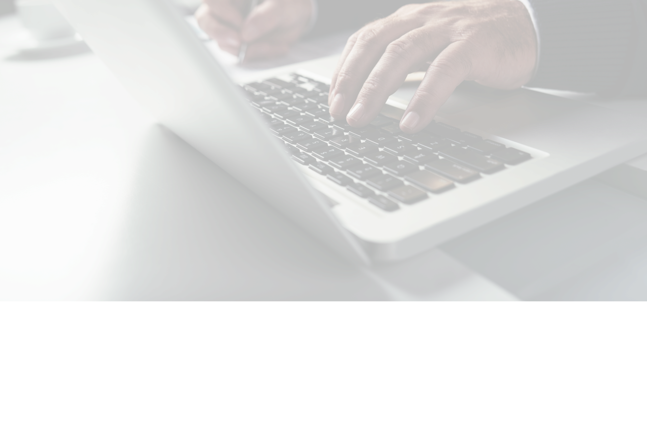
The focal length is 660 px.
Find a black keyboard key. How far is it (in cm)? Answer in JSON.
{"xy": [472, 159], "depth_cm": 38.5}
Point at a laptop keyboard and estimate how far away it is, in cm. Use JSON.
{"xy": [373, 147], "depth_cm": 41.4}
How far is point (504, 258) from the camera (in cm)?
36.3
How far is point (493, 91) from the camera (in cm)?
52.6
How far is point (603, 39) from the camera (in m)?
0.518
